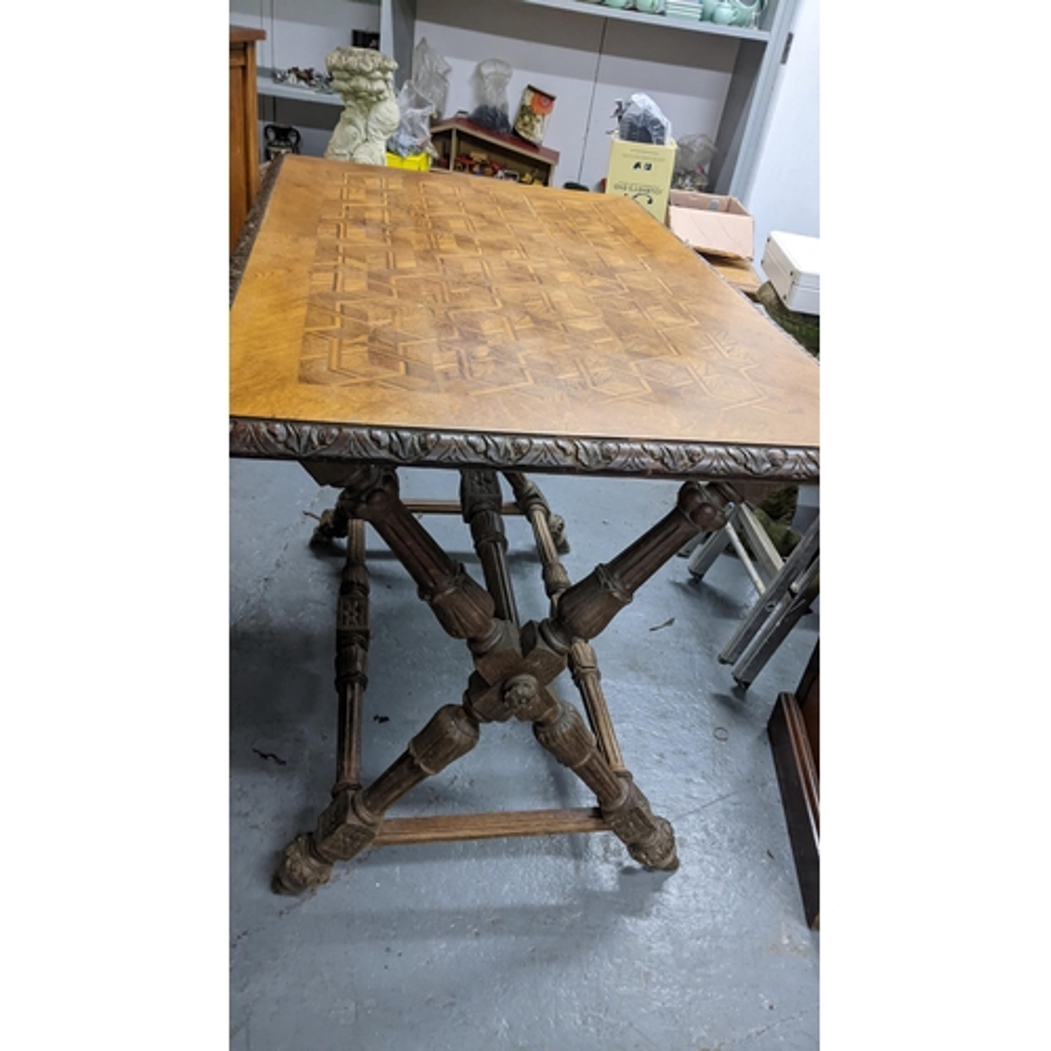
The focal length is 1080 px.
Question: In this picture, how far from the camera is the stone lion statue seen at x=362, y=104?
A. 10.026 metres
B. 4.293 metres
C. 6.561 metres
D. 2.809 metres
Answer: D

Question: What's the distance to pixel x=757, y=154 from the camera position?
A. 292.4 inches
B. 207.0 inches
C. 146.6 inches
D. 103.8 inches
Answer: C

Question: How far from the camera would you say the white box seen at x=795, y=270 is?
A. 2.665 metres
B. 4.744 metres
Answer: A

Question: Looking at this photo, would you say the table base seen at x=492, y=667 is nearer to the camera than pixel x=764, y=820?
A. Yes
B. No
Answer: A

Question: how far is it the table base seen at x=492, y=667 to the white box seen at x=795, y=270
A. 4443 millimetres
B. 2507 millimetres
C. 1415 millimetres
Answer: C

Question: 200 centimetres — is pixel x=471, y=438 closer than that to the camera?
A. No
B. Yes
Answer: B

